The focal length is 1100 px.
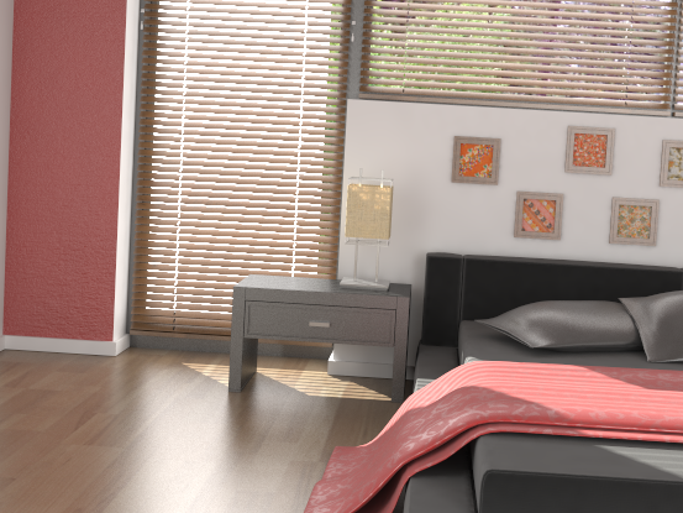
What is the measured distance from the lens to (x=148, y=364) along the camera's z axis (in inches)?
191

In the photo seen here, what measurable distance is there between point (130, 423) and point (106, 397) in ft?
1.25

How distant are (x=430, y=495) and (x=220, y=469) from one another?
96 cm

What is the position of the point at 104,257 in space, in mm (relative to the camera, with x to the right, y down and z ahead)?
(-1055, 3, 4959)

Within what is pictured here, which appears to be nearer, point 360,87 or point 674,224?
point 674,224

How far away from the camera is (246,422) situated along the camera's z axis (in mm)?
3977

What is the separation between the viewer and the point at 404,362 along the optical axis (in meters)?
4.35

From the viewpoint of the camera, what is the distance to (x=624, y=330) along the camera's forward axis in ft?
13.1

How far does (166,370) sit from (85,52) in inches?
56.6

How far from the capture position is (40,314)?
197 inches

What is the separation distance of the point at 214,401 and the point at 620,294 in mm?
1707

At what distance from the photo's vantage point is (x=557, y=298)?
4.53 metres

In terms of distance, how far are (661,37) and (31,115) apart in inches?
111

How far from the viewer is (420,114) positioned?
184 inches

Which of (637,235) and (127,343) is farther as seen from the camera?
(127,343)

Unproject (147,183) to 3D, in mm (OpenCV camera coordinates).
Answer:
(-890, -337, 5092)

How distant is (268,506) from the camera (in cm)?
310

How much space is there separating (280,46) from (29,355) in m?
1.77

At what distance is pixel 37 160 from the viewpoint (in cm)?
494

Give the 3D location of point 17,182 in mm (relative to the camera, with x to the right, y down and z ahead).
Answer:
(-1437, -332, 4957)

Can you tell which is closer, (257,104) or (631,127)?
(631,127)
